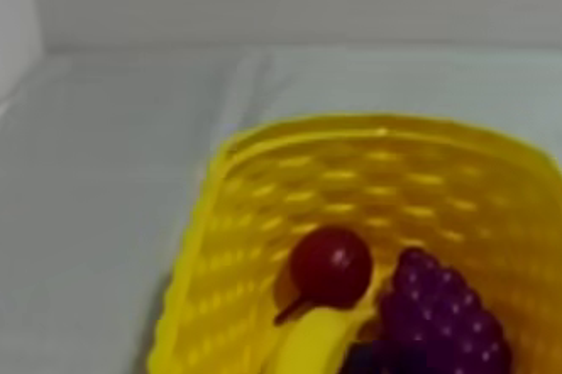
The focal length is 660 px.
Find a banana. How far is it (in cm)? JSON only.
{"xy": [302, 373], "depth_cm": 32.8}
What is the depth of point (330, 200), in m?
0.390
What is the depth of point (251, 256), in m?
0.361
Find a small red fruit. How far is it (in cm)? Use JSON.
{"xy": [330, 268], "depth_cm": 36.6}
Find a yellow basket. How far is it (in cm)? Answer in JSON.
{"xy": [380, 131], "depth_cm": 37.4}
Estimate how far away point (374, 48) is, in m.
0.701
